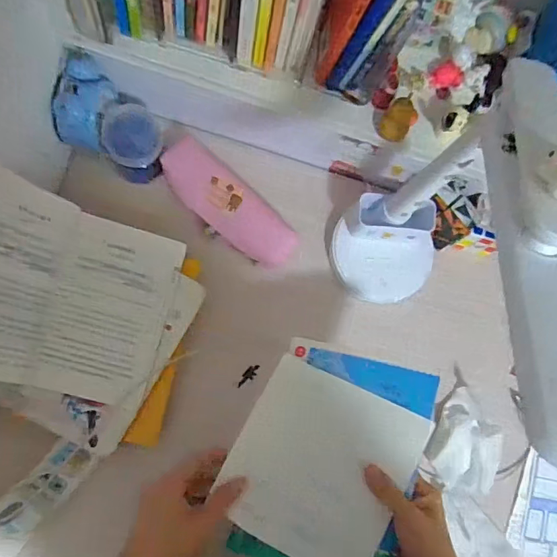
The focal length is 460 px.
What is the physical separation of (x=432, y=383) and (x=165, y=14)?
462 millimetres

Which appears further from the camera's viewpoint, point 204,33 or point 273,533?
point 204,33

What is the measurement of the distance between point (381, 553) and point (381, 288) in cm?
34.8

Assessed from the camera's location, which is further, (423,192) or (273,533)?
(423,192)

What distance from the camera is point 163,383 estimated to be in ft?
1.760

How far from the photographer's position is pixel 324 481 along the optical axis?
17.18 inches

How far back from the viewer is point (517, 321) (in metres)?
0.251

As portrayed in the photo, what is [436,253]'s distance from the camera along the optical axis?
26.15 inches

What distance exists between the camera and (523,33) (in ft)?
1.963

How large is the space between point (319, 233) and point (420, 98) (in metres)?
0.197

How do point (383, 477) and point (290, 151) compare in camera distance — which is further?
point (290, 151)

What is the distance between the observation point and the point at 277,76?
0.577 metres

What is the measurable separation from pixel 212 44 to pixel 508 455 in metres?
0.628

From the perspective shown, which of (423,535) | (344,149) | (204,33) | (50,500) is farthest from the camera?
(344,149)

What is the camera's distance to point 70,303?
1.690 feet

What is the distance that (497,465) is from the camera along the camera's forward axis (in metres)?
0.599

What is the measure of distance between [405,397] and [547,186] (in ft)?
0.846

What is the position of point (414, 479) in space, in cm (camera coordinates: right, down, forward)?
(13.7, 20.3, 42.9)

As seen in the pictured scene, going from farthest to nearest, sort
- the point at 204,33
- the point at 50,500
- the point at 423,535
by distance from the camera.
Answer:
the point at 204,33 → the point at 50,500 → the point at 423,535

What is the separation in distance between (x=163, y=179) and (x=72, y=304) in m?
0.207

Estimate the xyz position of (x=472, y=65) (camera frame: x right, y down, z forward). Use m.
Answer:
(0.226, -0.233, 0.600)

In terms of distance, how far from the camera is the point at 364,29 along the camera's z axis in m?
0.502

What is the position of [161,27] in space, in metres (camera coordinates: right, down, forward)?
(-0.122, -0.248, 0.547)
